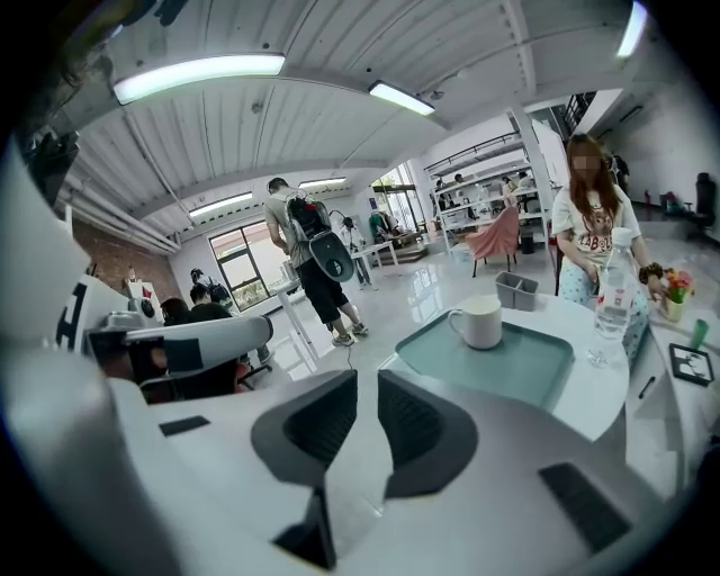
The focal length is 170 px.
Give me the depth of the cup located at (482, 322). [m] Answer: Approximately 0.28 m.
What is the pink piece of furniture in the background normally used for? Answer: Sitting on
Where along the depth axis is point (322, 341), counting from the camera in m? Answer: Around 2.02 m.
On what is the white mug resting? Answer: On a green tray
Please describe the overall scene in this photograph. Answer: The photograph shows a bright, open indoor workspace with a glossy floor, a white ceiling and strip lights, seen from behind a pair of dark gripper jaws. On the right, a person with long hair is beside a white table that holds a tray, a mug and a clear bottle. Several other people are visible farther back, including one standing with a backpack, among tables, shelves and large windows.
